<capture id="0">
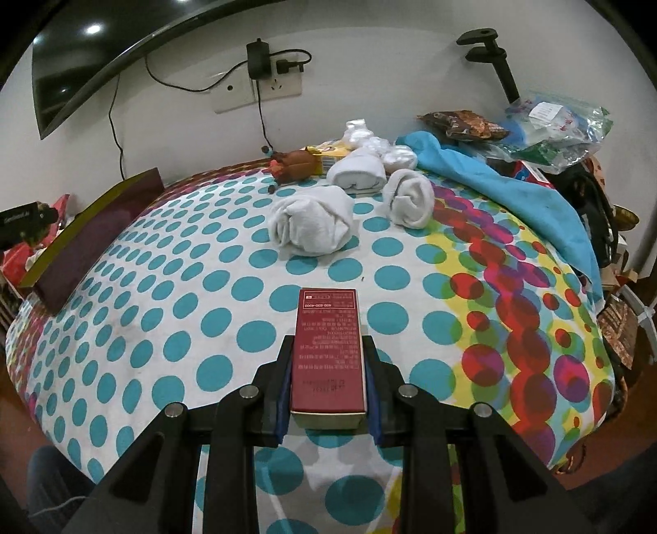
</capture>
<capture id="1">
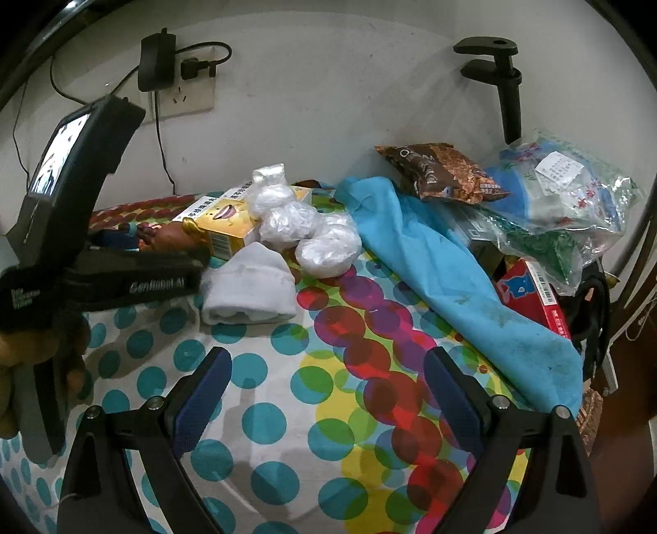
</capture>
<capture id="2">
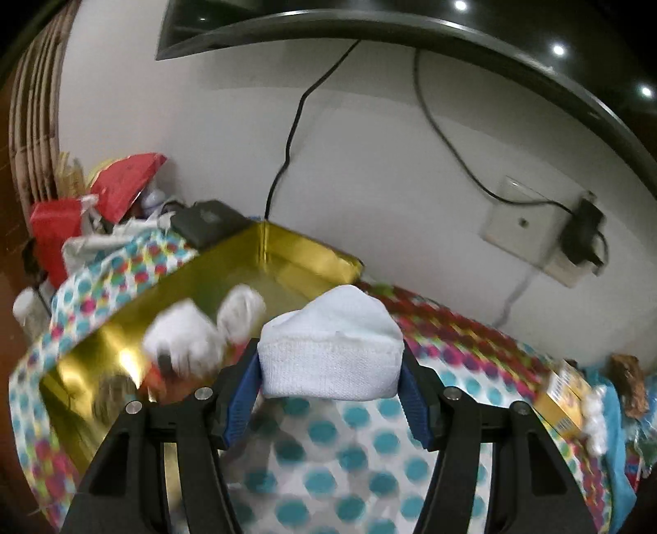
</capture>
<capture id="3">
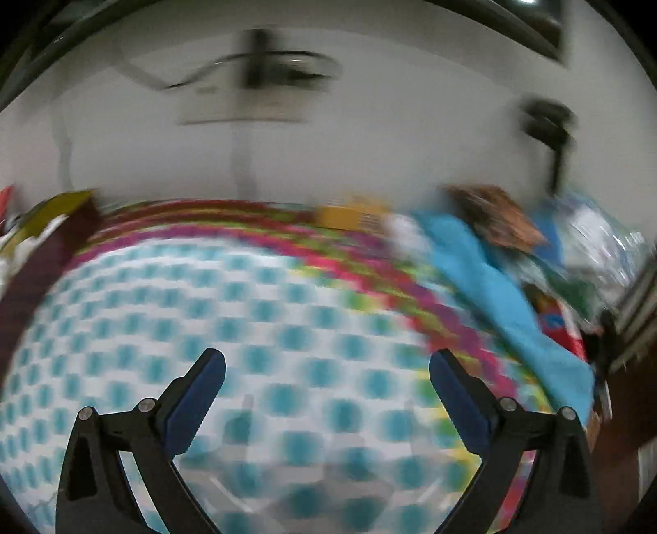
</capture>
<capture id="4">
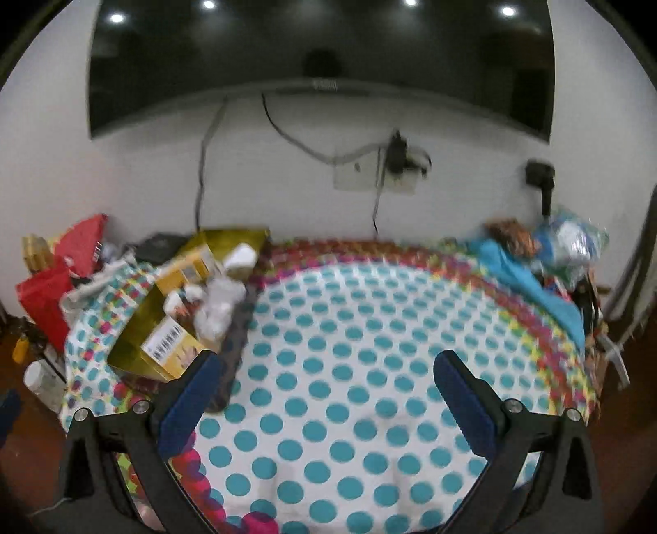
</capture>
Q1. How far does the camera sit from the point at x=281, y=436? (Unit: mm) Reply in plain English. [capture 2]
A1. I'd say 175 millimeters.

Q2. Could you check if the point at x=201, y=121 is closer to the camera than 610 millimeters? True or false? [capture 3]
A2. true

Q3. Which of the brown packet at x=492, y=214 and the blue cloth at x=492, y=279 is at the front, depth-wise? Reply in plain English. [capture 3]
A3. The blue cloth sits closer.

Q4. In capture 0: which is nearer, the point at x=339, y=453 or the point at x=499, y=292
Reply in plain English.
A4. The point at x=339, y=453 is nearer.

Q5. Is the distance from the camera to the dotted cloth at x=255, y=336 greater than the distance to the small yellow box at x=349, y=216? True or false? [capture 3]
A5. false

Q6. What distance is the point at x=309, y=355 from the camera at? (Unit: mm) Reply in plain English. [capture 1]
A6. Depth: 151 millimeters.

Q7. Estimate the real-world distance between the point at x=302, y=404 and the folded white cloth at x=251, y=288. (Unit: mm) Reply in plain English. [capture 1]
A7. ~72 millimeters

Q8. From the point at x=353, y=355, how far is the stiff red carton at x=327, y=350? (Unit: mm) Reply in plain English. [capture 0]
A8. It's about 10 millimeters.

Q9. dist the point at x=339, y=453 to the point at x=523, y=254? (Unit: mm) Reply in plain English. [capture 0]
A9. Close to 206 millimeters.

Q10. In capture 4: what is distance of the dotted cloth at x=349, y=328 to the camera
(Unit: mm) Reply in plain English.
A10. Somewhere near 342 millimeters.

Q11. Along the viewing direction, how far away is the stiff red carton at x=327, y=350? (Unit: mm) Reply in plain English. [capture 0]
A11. Depth: 95 millimeters.

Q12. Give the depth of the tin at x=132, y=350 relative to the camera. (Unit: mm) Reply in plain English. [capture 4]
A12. Estimated at 254 millimeters.

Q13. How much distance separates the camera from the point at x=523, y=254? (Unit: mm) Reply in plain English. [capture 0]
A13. Maybe 170 millimeters.

